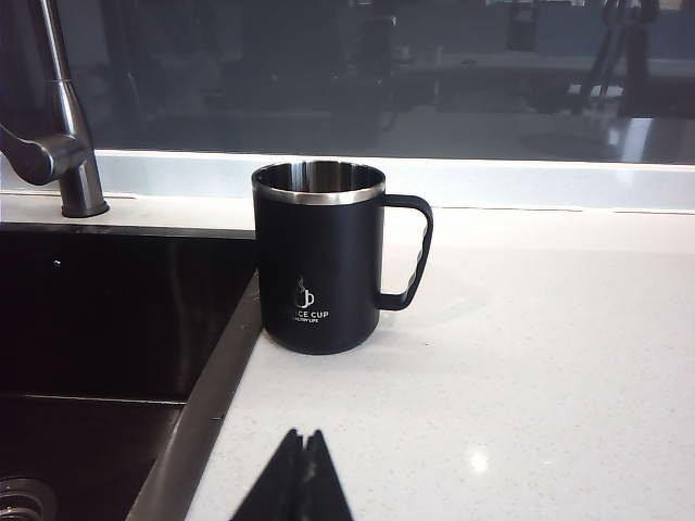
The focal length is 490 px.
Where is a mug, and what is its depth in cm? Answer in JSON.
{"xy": [318, 261], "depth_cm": 28.9}
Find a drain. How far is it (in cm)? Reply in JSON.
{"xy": [17, 500], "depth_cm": 22.7}
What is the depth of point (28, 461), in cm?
25.0
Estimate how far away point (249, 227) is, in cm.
52.9
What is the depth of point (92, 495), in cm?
22.9
